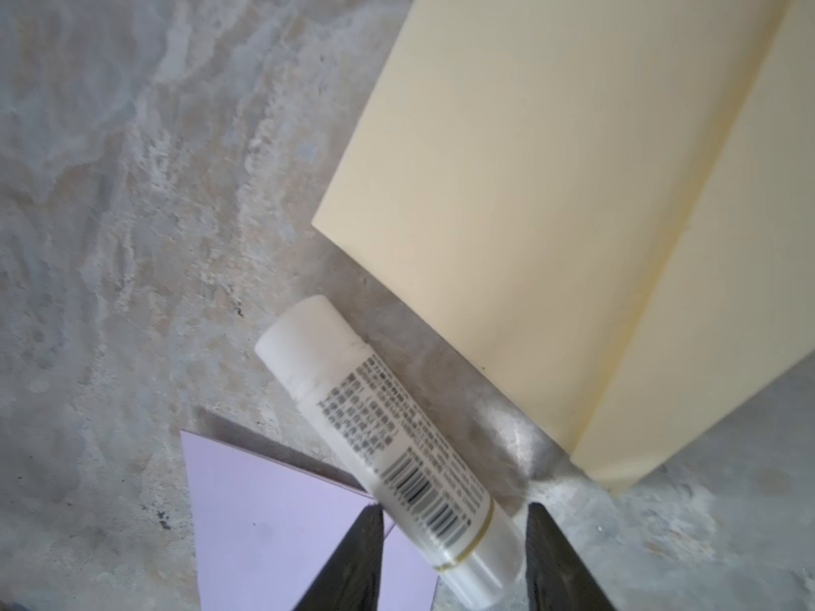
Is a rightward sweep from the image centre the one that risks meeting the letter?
Yes
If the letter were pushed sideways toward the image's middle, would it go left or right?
Left
